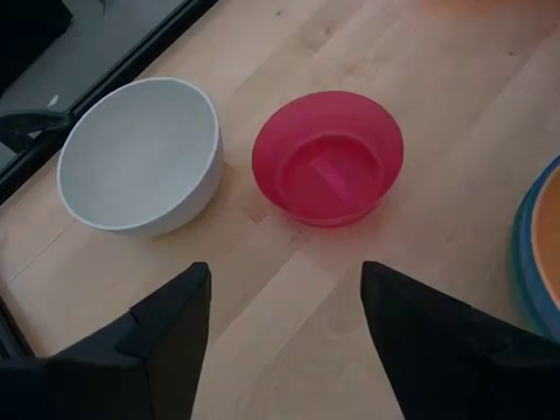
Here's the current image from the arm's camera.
The small red bowl located at <328, 145> measures 114 mm across.
The segment joining the white bowl located at <141, 155> and the small red bowl located at <328, 145> has a length of 188 mm.
